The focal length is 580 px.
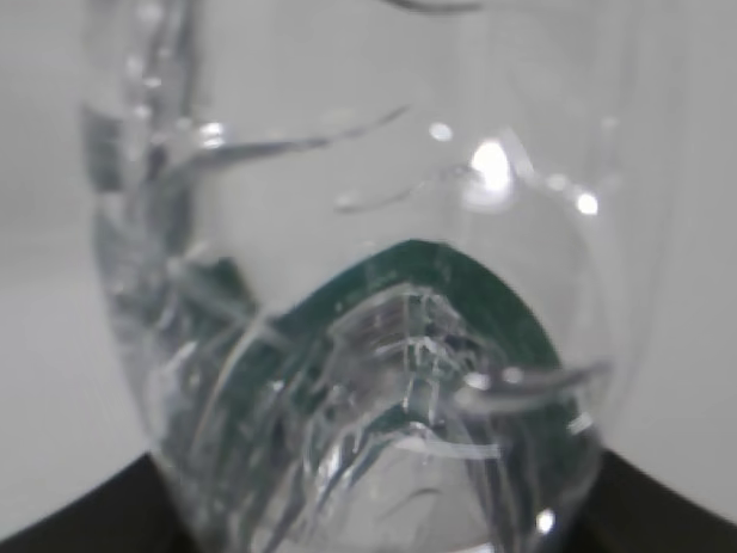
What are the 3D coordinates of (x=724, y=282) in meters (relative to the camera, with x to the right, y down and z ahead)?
(0.239, 0.004, 0.396)

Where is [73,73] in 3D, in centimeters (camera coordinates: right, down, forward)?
(-12.9, -8.9, 25.7)

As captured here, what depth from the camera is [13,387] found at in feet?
0.93

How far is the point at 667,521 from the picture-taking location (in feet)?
0.22

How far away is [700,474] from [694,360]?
0.08 m

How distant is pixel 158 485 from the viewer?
0.08 m

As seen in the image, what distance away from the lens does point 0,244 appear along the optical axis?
0.838 feet

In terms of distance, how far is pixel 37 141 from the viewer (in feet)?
0.83

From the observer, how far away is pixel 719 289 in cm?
39.7

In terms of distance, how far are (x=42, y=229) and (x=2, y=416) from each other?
92 millimetres

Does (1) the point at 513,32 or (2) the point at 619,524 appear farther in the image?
(1) the point at 513,32

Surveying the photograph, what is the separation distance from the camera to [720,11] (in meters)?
0.38

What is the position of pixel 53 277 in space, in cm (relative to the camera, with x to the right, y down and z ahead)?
(-15.0, 0.0, 28.3)

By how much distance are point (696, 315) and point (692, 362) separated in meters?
0.03

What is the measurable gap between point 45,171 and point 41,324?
75mm

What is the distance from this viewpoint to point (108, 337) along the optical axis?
0.32 m

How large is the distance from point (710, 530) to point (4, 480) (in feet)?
1.07

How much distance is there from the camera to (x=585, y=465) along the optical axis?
0.269 ft

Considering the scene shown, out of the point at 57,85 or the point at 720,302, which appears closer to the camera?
the point at 57,85

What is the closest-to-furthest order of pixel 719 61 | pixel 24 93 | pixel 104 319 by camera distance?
pixel 24 93, pixel 104 319, pixel 719 61

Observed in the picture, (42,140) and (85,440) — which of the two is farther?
(85,440)

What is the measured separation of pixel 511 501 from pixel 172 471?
0.05 metres

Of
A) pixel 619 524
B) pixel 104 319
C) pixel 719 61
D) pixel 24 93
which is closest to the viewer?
pixel 619 524
